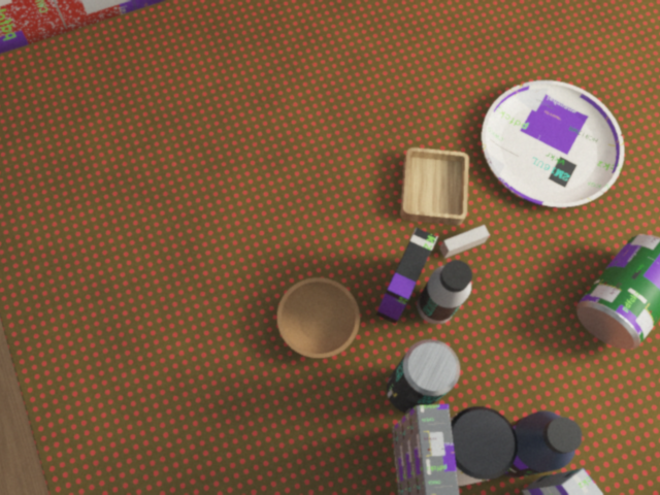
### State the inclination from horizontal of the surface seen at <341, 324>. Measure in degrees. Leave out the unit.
32

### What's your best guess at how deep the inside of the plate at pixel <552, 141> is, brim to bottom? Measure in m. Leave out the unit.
0.016

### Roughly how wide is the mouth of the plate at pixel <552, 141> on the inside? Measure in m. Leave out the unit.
0.160

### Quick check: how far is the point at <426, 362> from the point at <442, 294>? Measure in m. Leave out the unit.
0.093

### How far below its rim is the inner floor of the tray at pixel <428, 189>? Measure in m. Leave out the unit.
0.017

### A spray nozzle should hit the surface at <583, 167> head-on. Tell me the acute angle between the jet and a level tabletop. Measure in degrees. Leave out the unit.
90

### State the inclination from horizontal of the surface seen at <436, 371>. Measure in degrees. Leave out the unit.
0

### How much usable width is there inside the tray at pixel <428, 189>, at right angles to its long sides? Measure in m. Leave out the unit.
0.065

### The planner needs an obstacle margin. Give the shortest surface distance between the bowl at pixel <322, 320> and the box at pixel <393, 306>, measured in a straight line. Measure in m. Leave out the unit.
0.022

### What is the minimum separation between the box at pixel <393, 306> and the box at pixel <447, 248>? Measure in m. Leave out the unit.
0.029

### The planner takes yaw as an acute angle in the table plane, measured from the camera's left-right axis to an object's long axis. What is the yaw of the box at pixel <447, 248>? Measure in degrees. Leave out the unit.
23

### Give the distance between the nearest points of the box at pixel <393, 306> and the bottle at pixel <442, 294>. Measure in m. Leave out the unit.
0.011

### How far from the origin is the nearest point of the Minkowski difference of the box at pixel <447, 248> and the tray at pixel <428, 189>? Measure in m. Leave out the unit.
0.018

